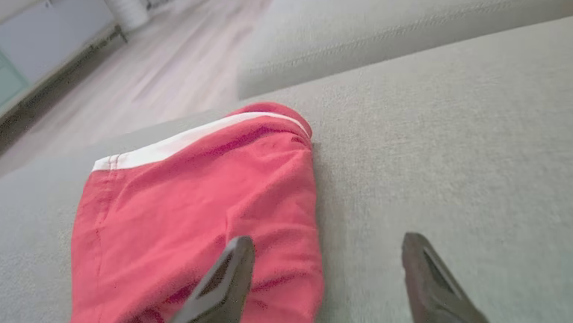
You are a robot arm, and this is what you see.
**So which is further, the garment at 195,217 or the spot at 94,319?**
It would be the garment at 195,217.

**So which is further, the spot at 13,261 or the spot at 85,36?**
It would be the spot at 85,36.

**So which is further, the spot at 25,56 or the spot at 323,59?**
It would be the spot at 25,56.

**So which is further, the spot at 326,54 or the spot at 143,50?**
It would be the spot at 143,50.

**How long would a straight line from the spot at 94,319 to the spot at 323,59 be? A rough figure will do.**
The distance is about 502mm.

